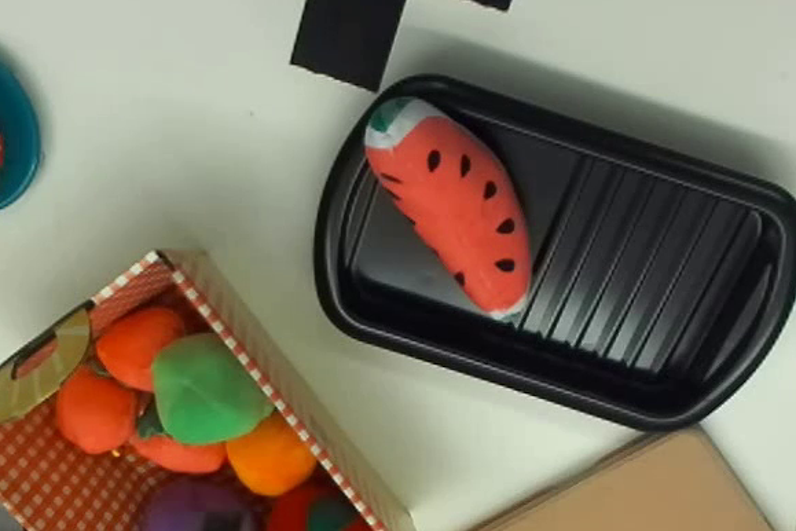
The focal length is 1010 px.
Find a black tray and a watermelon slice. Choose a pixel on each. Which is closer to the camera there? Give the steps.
Black tray: at (667, 238), depth ~ 55.0 cm
Watermelon slice: at (435, 167), depth ~ 49.3 cm
Depths: 49.3 < 55.0
Answer: watermelon slice
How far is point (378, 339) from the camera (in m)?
0.58
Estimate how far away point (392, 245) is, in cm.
57.7
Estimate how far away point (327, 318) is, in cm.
60.7
